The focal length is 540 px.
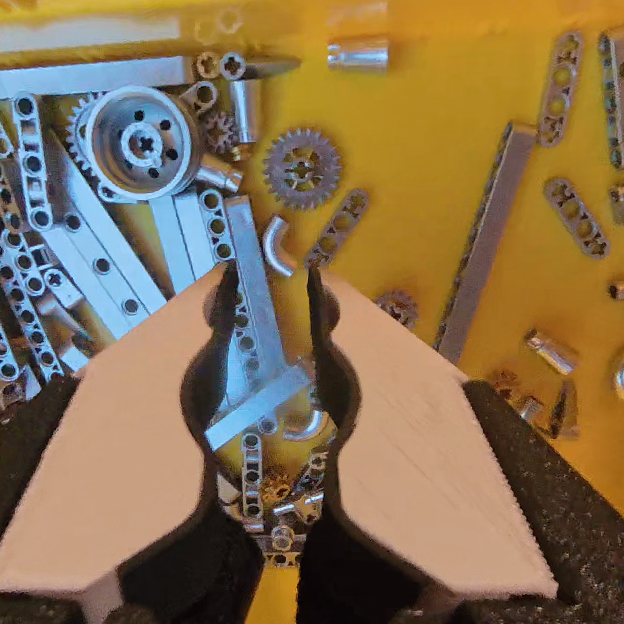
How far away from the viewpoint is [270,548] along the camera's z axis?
0.678 feet

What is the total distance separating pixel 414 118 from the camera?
0.17 m

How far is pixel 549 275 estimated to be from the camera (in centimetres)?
18.6

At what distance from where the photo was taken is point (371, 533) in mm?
69

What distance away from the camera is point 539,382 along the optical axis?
19.8cm

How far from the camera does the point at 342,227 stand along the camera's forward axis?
7.03 inches

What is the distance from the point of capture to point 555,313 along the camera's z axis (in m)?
0.19

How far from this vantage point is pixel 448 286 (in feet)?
0.61

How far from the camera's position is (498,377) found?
0.19 metres
